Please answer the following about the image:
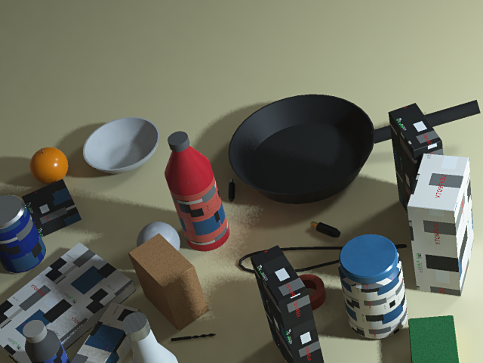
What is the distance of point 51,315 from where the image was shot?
153.5 cm

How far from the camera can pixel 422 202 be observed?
1345mm

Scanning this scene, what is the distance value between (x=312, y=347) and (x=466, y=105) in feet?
1.643

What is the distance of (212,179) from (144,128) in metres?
0.322

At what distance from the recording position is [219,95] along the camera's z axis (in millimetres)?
1870

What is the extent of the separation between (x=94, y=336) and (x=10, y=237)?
0.230 metres

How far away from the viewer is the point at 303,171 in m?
1.678

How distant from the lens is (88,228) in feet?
5.528

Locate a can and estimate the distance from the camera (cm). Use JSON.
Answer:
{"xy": [19, 237], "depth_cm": 159.0}

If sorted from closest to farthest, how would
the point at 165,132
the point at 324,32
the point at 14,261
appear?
the point at 14,261, the point at 165,132, the point at 324,32

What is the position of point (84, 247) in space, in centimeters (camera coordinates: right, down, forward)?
(-24.8, 10.4, 162.6)

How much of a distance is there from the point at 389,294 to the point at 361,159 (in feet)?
1.189

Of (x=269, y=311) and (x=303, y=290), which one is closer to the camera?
(x=303, y=290)

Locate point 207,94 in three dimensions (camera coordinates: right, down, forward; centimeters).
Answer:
(-6.1, -15.7, 187.9)

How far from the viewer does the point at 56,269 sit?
1.602 meters

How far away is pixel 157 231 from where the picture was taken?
1556mm

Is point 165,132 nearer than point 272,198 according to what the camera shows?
No

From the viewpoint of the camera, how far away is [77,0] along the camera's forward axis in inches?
86.66
